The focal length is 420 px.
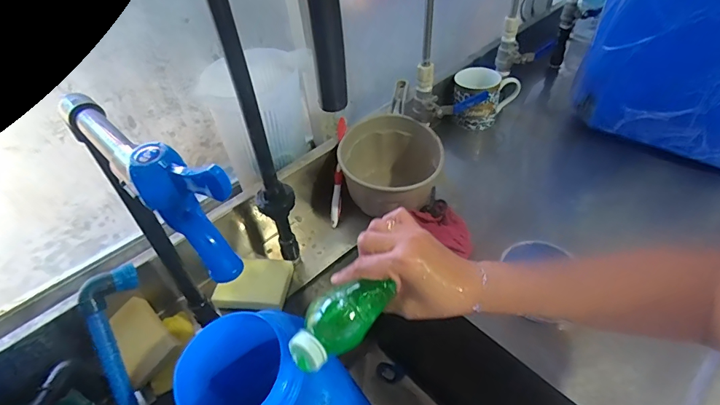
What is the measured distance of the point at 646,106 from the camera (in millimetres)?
746

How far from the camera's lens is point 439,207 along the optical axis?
0.68m

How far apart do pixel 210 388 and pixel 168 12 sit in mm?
502

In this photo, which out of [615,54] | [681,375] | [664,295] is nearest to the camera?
[664,295]

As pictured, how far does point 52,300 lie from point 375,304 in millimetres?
560

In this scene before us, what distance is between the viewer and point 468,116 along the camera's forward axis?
840mm

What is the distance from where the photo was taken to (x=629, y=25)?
666 mm

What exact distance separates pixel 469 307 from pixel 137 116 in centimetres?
52.0

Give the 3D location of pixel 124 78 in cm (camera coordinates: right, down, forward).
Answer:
(-32.1, -16.9, 56.7)

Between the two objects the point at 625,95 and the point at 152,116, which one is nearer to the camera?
the point at 152,116

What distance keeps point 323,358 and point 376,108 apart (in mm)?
600

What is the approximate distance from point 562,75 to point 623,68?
1.096 feet

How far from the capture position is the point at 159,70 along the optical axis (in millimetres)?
590

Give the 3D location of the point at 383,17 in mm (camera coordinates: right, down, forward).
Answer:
(50, -392, 882)

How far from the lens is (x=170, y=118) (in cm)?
62.7

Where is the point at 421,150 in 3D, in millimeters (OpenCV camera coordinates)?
(109, -92, 734)

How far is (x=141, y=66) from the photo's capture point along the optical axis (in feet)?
1.88

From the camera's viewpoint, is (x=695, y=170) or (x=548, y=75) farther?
(x=548, y=75)

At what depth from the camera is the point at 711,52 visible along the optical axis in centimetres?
63.2

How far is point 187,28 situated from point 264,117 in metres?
0.17

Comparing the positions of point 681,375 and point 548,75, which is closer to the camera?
point 681,375

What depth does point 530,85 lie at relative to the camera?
102.1 cm

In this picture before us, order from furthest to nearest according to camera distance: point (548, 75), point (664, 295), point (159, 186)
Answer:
point (548, 75) → point (664, 295) → point (159, 186)
